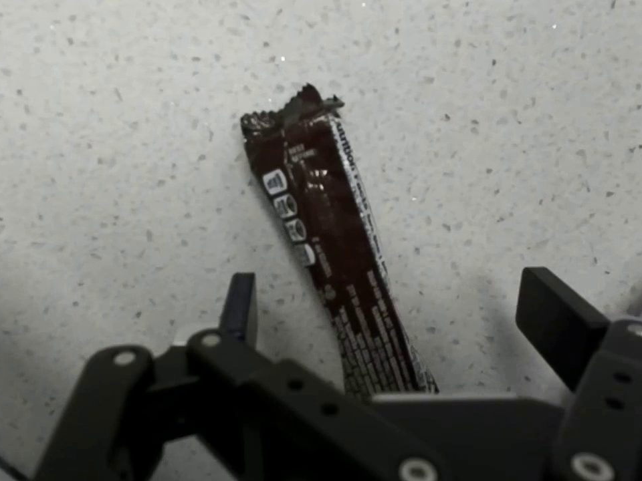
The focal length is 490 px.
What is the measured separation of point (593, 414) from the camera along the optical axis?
85 millimetres

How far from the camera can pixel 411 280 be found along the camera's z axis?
0.626 feet

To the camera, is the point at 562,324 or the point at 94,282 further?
the point at 94,282

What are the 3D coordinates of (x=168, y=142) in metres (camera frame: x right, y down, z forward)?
(-0.056, -0.036, 0.176)

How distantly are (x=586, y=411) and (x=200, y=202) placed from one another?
0.455 feet

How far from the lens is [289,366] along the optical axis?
0.323 feet

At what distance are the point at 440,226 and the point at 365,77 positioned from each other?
6.1 centimetres

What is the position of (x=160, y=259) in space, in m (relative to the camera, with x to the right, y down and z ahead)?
(-0.063, 0.007, 0.187)

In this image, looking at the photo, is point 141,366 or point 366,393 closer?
point 141,366

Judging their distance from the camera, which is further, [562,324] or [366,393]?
[366,393]

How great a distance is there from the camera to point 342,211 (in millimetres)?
161

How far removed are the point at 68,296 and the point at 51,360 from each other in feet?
0.100

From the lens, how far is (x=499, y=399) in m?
0.100

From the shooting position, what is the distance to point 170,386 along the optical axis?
11.0 centimetres

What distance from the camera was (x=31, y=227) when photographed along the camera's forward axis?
0.602 ft

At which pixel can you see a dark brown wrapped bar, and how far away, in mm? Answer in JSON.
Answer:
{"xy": [332, 220], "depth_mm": 161}

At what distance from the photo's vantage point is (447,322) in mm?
196

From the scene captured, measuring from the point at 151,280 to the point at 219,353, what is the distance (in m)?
0.092
